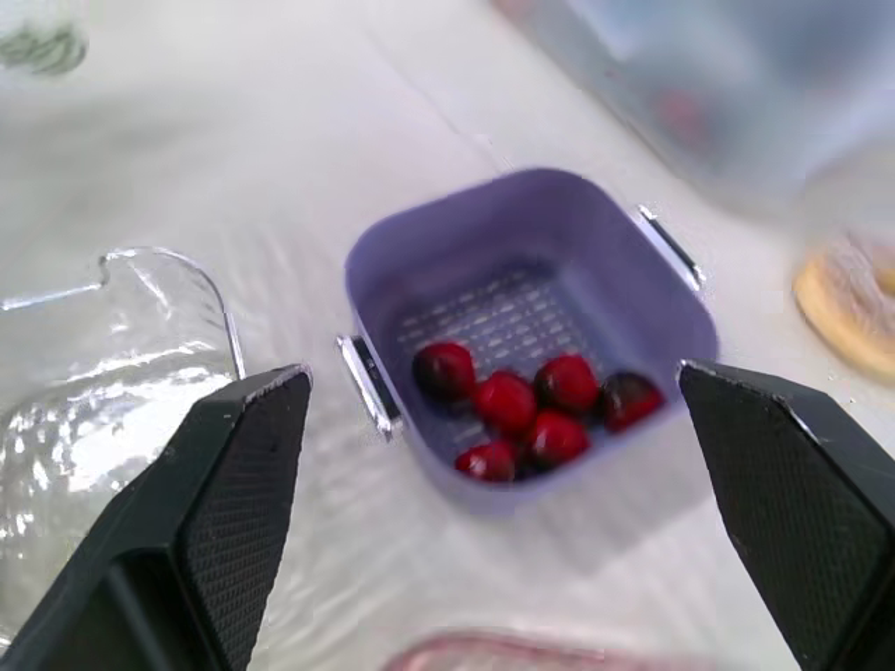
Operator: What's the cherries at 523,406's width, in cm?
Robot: 3.0 centimeters
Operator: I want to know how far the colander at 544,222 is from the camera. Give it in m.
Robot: 0.316 meters
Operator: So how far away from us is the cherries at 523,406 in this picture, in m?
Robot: 0.264 meters
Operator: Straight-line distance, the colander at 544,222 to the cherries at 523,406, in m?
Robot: 0.113 meters
